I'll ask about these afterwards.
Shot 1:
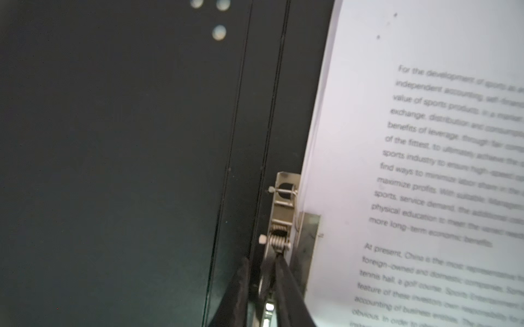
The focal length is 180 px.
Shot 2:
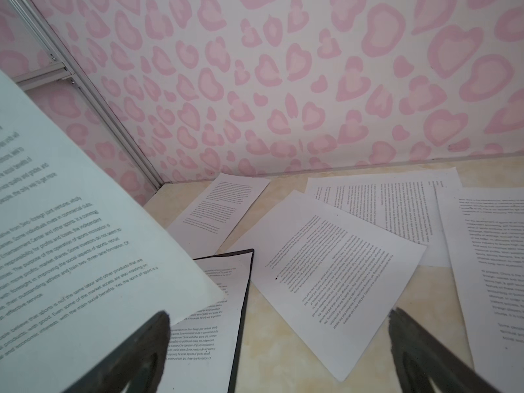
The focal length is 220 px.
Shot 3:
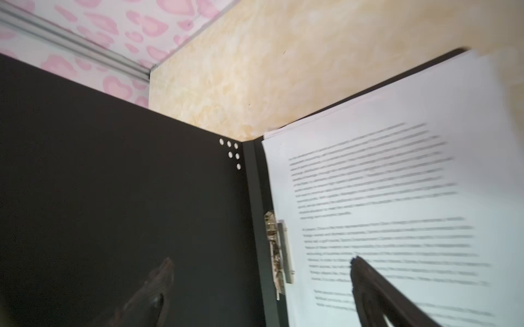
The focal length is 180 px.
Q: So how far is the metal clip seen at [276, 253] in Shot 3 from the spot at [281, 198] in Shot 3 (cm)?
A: They're about 6.9 centimetres apart.
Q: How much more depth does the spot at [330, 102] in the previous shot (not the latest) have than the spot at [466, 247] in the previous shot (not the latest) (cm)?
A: About 18.2 centimetres further away.
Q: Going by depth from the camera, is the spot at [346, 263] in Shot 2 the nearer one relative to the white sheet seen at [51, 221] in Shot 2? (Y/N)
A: N.
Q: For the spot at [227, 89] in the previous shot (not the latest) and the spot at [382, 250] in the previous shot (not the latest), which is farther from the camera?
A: That's the spot at [227, 89] in the previous shot (not the latest).
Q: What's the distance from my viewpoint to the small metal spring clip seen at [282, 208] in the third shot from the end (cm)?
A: Approximately 9.8 centimetres.
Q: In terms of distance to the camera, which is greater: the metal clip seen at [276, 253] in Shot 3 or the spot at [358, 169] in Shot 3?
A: The farther one is the metal clip seen at [276, 253] in Shot 3.
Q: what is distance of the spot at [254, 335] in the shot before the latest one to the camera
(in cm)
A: I'd say 32.5 centimetres.
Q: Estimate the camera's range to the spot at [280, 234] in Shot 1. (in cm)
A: I'd estimate 9.8 centimetres.
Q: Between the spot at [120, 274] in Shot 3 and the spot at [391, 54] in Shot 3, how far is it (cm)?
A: It's about 30.6 centimetres.
